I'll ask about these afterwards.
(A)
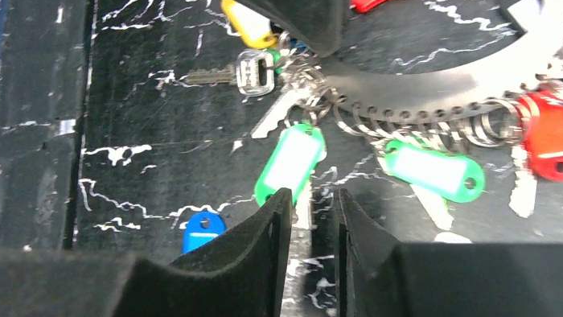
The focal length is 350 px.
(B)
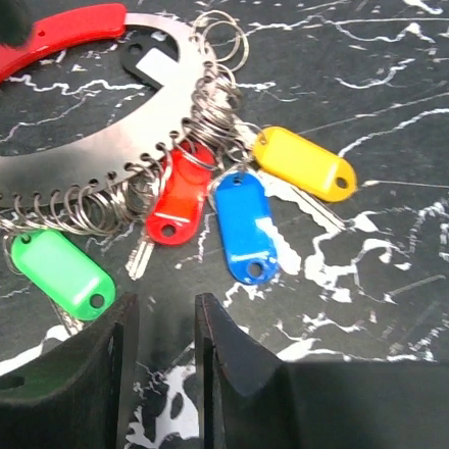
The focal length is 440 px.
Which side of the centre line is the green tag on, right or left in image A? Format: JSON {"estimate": "right"}
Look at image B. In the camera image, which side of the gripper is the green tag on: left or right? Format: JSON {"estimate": "left"}
